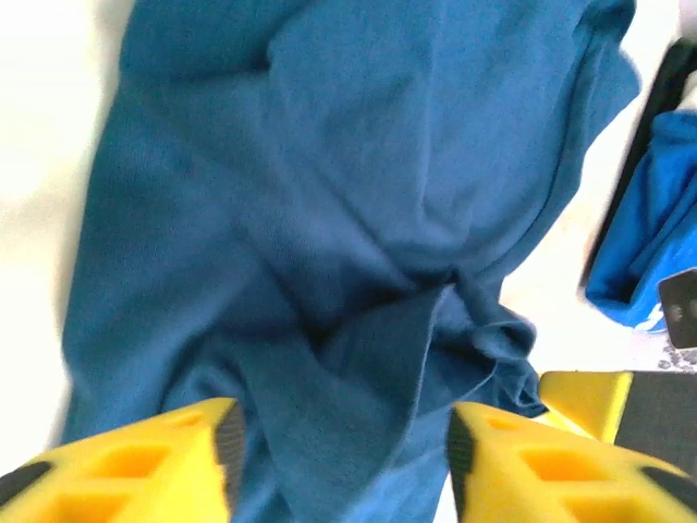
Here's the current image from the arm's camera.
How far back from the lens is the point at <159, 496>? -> The camera is 5.7 cm from the point at <159, 496>.
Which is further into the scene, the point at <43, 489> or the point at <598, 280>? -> The point at <598, 280> sits farther back.
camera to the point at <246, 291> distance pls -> Its depth is about 12.7 cm.
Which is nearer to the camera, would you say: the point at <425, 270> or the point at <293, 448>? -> The point at <293, 448> is nearer.
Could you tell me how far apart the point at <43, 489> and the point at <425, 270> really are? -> Approximately 14.4 cm.
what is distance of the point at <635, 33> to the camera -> It's about 31.6 cm away.
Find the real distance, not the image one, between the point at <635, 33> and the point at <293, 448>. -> It's about 38.0 cm.
